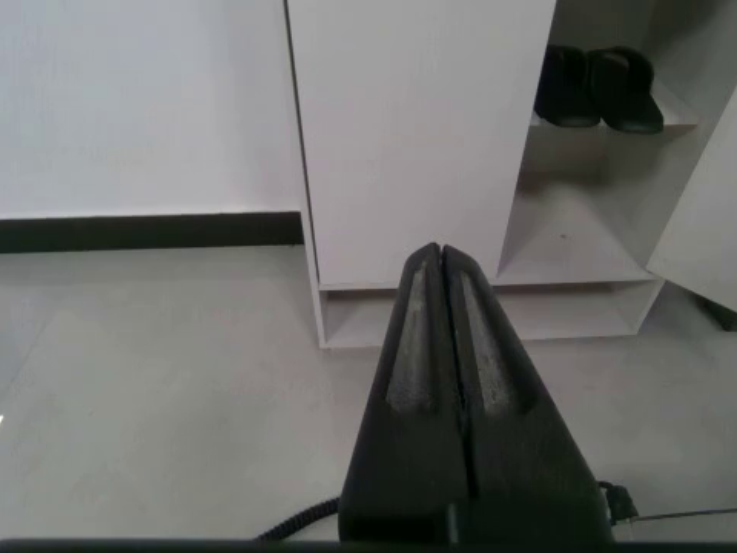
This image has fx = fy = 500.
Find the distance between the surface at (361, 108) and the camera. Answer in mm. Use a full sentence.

The surface at (361, 108) has a depth from the camera of 503mm.

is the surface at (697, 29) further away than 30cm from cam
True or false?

true

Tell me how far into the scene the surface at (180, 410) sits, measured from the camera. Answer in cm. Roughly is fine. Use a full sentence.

The camera sees the surface at (180, 410) at a depth of 66cm.

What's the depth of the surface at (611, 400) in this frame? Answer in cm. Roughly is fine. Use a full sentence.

The distance from the camera to the surface at (611, 400) is 66cm.

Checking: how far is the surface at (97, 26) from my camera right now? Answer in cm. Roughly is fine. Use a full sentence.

The surface at (97, 26) lies at roughly 64cm from the camera.

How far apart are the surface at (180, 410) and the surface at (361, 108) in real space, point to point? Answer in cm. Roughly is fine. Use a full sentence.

The surface at (361, 108) lies at a distance from the surface at (180, 410) of about 45cm.

